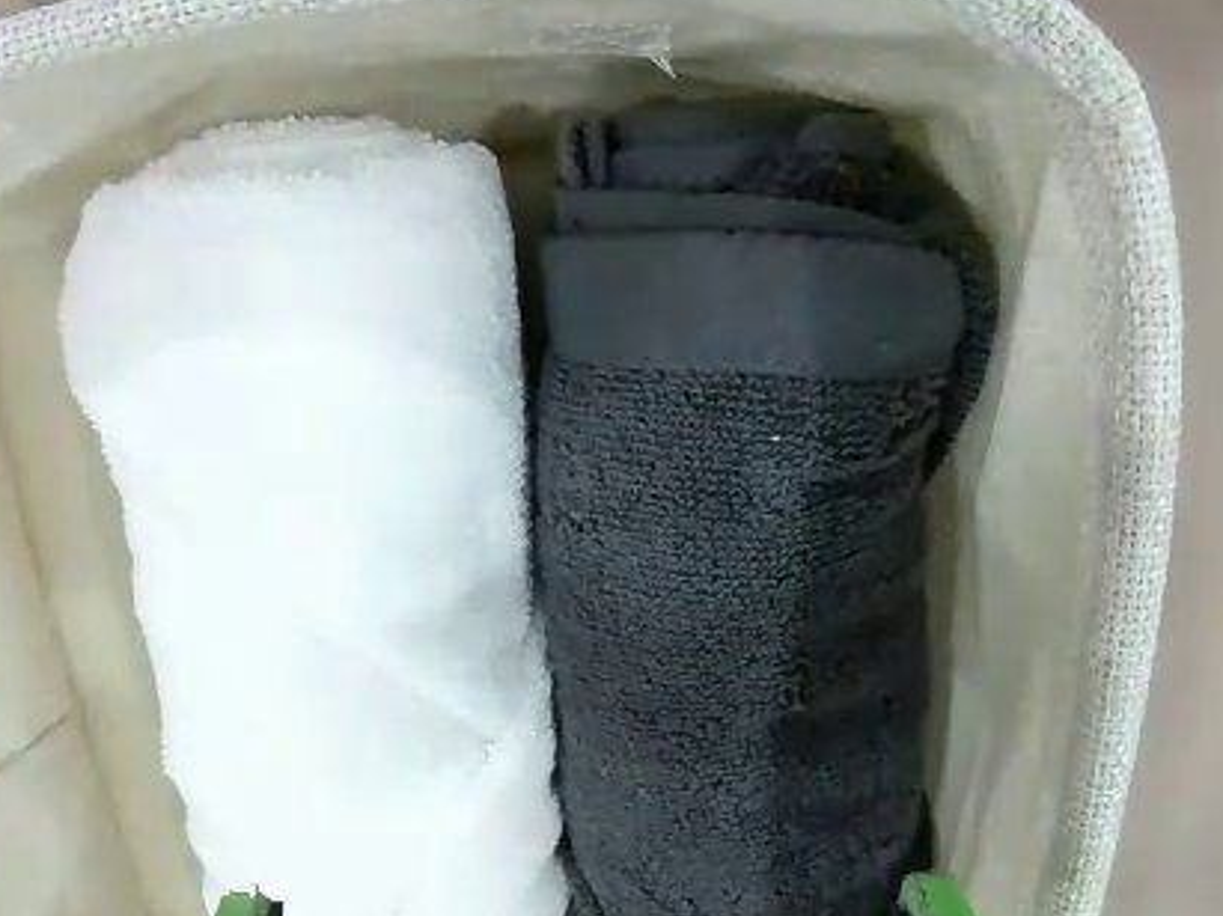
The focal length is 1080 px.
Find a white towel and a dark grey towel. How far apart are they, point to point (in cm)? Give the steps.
White towel: at (290, 298), depth ≈ 15.2 cm
Dark grey towel: at (739, 771), depth ≈ 17.1 cm
Offset across the image ≈ 10.0 cm
Depth offset = 17.1 − 15.2 = 1.9 cm
Distance = √(offset across the image² + depth offset²) = √(10.0² + 1.9²) = 10.2 cm
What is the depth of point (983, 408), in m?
0.153
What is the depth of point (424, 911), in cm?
19.6
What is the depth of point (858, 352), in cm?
14.5
